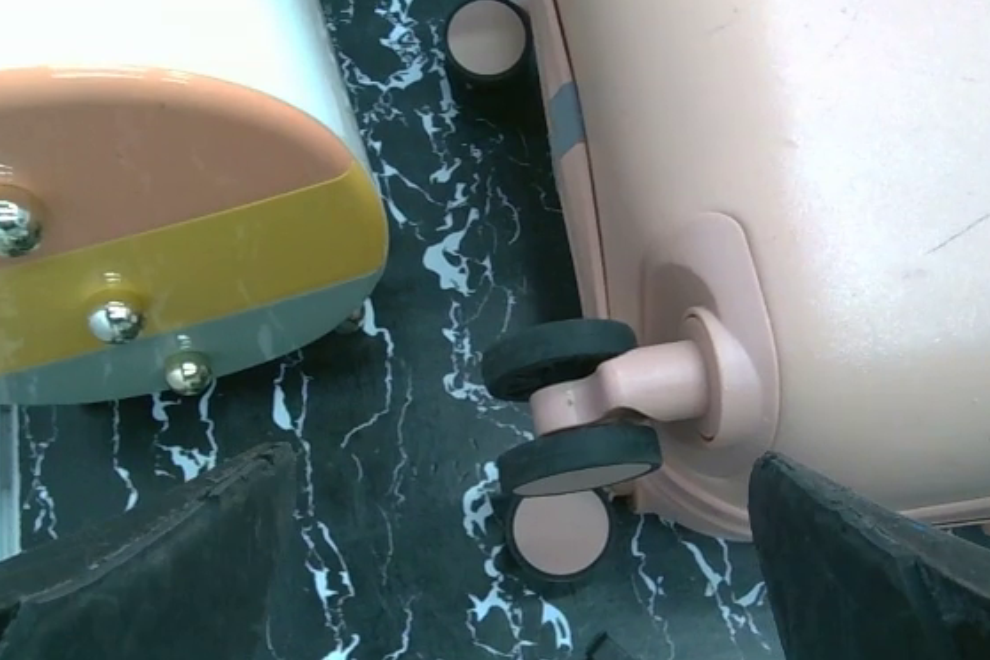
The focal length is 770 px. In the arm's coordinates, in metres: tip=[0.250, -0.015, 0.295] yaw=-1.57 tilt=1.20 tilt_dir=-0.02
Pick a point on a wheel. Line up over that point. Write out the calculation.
Wheel: at (552, 355)
Going straight down, the gripper lands at: (502, 571)
Error right in the picture ≈ 0.013 m
Error up in the picture ≈ 0.051 m
Picture right, in the arm's axes = (cos(yaw), sin(yaw)) = (cos(-1.57), sin(-1.57)) = (0.001, -1.000)
Picture up, in the arm's axes = (-sin(yaw), cos(yaw)) = (1.000, 0.001)
Move = error right · picture right + error up · picture up = 0.013 · (0.001, -1.000) + 0.051 · (1.000, 0.001) = (0.051, -0.013) m
Goal = tip + move = (0.250, -0.015) + (0.051, -0.013) = (0.301, -0.028) m
Distance to move = √(0.051² + (-0.013)²) = 0.053 m
Lined up before the move (within 0.02 m)? 0.053 ≥ 0.02, so no
